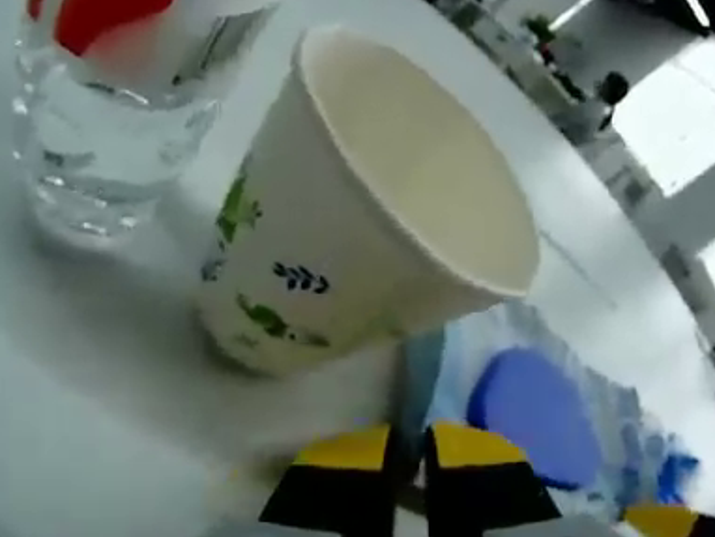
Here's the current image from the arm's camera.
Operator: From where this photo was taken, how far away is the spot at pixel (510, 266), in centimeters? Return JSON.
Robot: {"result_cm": 8.3}
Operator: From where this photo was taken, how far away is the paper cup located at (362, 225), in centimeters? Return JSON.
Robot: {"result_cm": 5.8}
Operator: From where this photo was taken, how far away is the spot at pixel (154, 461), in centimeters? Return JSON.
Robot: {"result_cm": 8.4}
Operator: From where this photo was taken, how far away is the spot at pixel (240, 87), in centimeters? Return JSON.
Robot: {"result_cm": 17.9}
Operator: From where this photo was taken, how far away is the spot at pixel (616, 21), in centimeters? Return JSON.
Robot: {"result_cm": 409.0}
